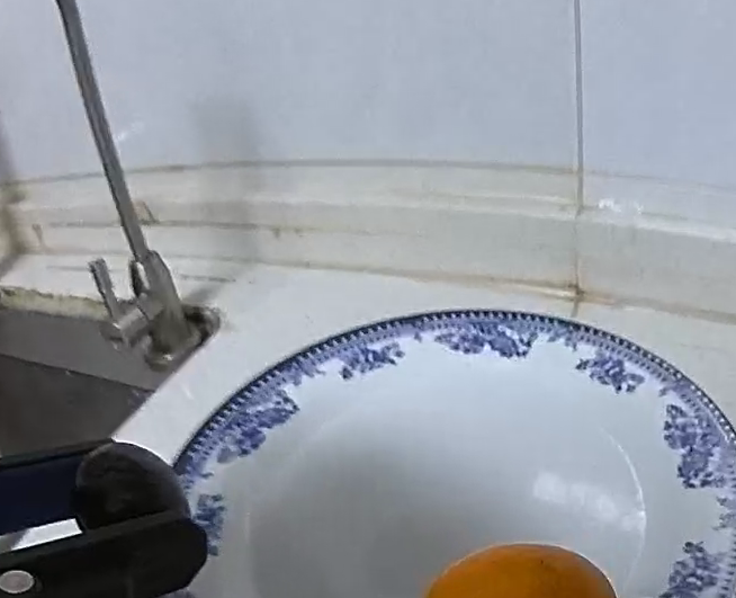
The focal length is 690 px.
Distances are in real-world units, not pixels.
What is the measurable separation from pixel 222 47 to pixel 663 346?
29.3cm

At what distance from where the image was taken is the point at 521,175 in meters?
0.335

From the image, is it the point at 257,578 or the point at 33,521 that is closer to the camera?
the point at 33,521

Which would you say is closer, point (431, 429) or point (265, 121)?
point (431, 429)

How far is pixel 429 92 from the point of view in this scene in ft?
1.104

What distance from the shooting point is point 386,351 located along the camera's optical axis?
30.3 centimetres

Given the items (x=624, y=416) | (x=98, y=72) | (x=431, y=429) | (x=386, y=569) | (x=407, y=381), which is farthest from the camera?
(x=98, y=72)

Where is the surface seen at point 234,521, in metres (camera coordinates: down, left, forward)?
(0.077, 0.050, 0.238)

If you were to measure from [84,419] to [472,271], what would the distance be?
0.226 m

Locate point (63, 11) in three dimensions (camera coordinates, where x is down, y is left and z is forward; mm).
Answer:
(-142, 151, 293)

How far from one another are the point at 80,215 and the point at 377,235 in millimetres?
275

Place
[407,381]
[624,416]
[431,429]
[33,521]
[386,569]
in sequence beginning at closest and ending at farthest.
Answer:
1. [33,521]
2. [386,569]
3. [624,416]
4. [431,429]
5. [407,381]

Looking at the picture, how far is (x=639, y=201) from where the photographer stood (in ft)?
1.009

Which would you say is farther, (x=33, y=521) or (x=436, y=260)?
(x=436, y=260)

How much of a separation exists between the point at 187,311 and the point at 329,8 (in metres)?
0.190

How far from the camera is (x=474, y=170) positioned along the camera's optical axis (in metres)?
0.348

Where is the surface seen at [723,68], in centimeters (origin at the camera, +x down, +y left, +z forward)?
(-10.5, -14.3, 25.6)

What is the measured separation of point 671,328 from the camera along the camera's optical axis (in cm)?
30.1

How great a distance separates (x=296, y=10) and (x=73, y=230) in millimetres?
284

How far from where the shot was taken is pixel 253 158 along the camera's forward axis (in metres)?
0.417

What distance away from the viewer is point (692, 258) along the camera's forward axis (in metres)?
0.295

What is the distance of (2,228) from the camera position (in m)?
0.593

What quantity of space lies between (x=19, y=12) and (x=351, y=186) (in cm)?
31.7
